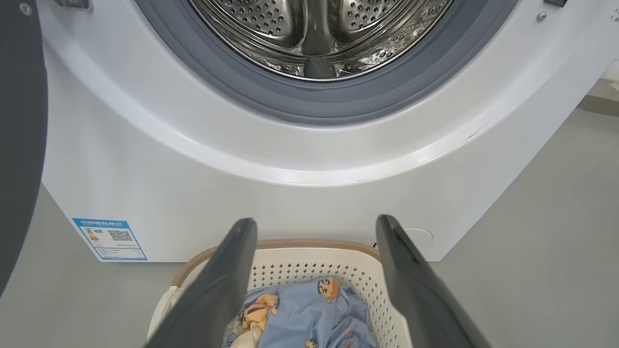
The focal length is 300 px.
How much farther from the viewer is the surface at <46, 218> than the point at <15, 112> (inches)?

12.8 inches

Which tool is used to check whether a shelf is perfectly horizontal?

A spirit level.

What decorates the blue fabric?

It has a print of cartoon-like figures.

I need to know: is the surface at <431, 47> nearer the camera than the surface at <616, 299> is?

yes

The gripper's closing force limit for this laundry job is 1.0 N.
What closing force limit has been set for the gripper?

The limit is 1.0 N.

Less than 5 inches from the camera: is that where the surface at <602, 43> is?

no

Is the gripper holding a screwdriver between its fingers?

No, it isn't.

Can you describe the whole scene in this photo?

A white front-loading washing machine stands open on a grey floor, with its metal drum showing at the top. Below it is a cream basket holding blue patterned fabric, and two dark gripper fingers reach in from the bottom of the view.

